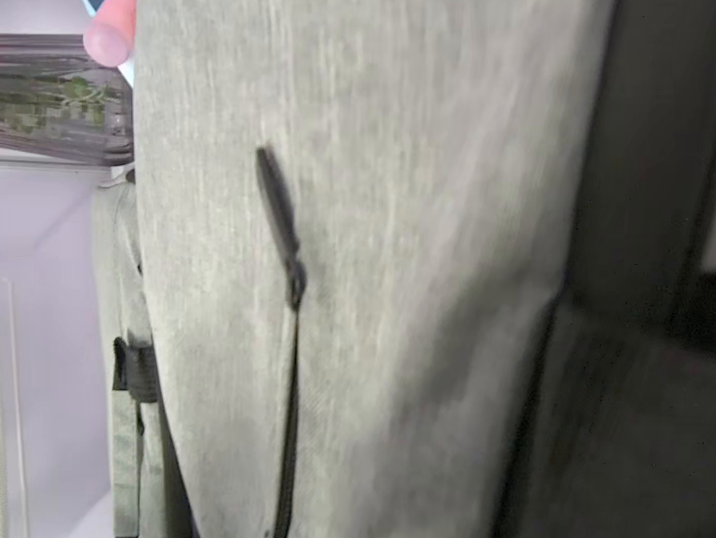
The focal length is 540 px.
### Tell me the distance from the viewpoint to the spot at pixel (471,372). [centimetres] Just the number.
8.6

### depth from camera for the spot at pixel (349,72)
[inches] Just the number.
4.3

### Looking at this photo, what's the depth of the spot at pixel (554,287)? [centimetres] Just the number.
7.7

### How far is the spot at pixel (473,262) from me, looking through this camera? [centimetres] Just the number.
8.1

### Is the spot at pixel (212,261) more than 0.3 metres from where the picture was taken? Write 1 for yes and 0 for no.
0

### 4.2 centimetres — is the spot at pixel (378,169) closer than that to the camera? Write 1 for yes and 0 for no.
0

